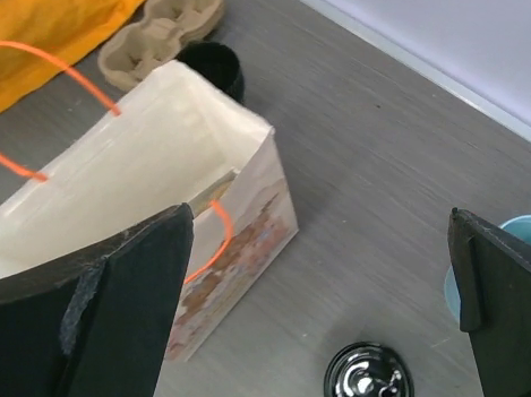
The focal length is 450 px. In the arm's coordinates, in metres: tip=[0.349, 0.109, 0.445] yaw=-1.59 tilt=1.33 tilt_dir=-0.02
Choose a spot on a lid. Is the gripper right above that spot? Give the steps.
Lid: at (367, 381)
Going straight down, the gripper lands at: (313, 338)
Gap right in the picture ≈ 0.054 m
Gap up in the picture ≈ -0.048 m
Picture right, in the arm's axes = (cos(yaw), sin(yaw)) = (cos(-1.59), sin(-1.59)) = (-0.019, -1.000)
Picture up, in the arm's axes = (-sin(yaw), cos(yaw)) = (1.000, -0.019)
Move = gap right × picture right + gap up × picture up = 0.054 × (-0.019, -1.000) + (-0.048) × (1.000, -0.019) = (-0.049, -0.053) m
New position = tip + move = (0.349, 0.109) + (-0.049, -0.053) = (0.300, 0.056) m
Length of the move = √((-0.049)² + (-0.053)²) = 0.072 m
Lined up (within 0.02 m)? 0.072 ≥ 0.02, so no
